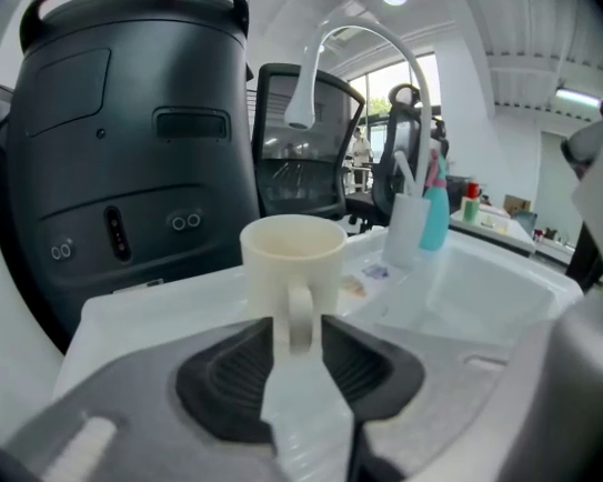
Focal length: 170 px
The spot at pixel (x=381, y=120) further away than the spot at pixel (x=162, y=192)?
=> yes
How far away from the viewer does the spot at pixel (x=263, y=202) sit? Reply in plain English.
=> 60.6 cm, roughly.
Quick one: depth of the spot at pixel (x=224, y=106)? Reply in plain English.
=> Maybe 22.3 cm.
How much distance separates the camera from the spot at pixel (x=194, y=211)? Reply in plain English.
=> About 24.5 cm.
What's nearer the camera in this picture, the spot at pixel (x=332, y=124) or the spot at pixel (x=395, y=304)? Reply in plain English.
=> the spot at pixel (x=395, y=304)
